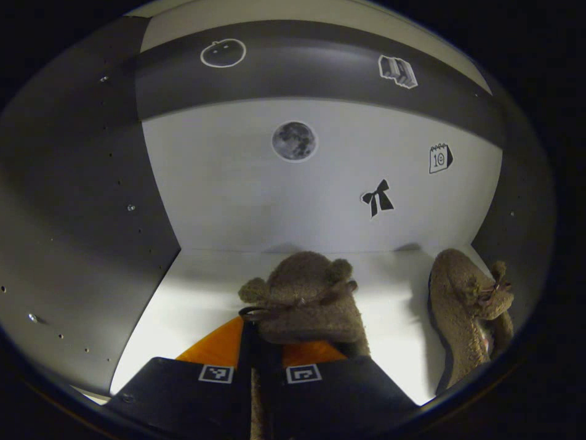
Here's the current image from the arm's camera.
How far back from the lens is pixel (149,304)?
16.0 centimeters.

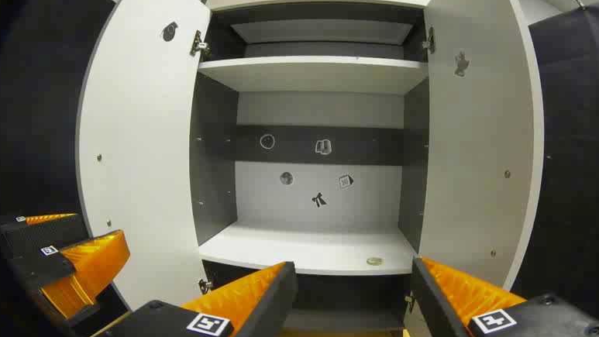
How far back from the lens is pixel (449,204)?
31.8 centimeters.

